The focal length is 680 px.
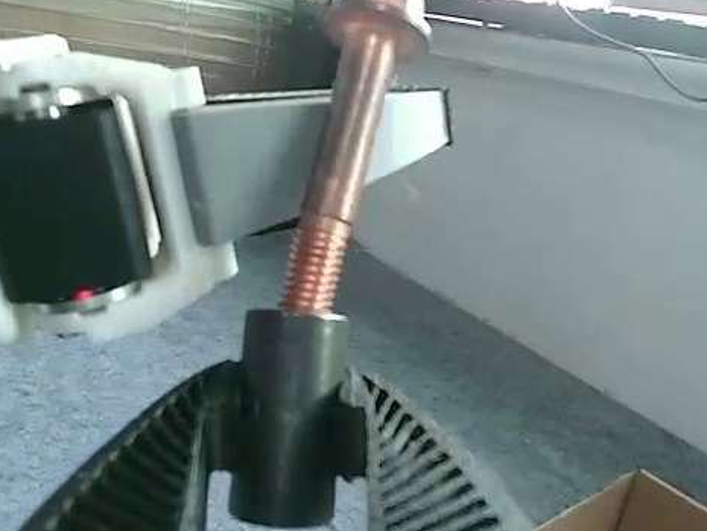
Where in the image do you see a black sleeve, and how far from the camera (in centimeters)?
[286, 449], 11.0 centimeters

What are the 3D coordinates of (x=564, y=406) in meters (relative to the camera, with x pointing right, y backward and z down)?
(0.168, -0.555, 0.112)

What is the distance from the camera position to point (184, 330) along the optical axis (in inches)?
22.84

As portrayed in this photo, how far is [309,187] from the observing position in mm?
128

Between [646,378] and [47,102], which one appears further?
[646,378]

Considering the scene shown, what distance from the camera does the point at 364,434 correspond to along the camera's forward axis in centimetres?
10.8

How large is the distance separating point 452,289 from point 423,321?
0.218 ft

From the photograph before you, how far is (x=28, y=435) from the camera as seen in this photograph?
0.42m

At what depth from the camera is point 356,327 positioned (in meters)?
0.63

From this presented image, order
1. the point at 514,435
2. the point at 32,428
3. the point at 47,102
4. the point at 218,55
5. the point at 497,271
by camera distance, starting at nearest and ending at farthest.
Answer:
the point at 47,102 < the point at 32,428 < the point at 514,435 < the point at 497,271 < the point at 218,55

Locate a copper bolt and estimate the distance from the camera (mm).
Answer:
[342,142], 127 mm

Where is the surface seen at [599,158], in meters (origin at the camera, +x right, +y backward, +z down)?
(0.200, -0.565, -0.087)

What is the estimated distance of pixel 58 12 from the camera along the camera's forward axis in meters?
0.65

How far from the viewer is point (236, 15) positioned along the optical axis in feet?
2.51

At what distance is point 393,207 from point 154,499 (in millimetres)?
698

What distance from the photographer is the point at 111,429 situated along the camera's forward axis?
17.38 inches

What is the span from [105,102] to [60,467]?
348 millimetres

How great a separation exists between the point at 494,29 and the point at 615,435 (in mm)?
345

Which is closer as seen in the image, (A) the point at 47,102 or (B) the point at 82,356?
(A) the point at 47,102
